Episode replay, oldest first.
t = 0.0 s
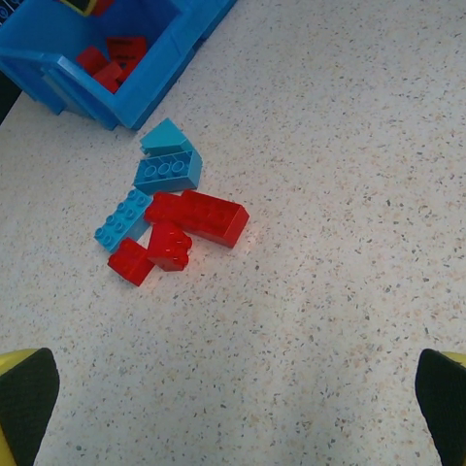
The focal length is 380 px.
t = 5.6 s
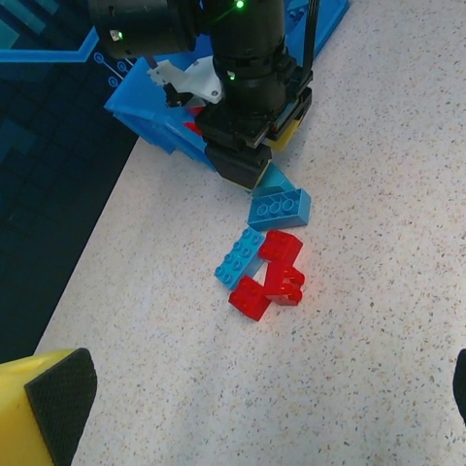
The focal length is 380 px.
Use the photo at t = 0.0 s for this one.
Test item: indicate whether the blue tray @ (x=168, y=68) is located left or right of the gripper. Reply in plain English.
Left.
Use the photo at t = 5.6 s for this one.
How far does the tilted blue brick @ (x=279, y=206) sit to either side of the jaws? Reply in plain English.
Best guess: 0.004 meters right.
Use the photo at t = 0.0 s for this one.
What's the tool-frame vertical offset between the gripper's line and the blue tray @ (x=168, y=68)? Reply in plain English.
Should be 0.044 meters up.
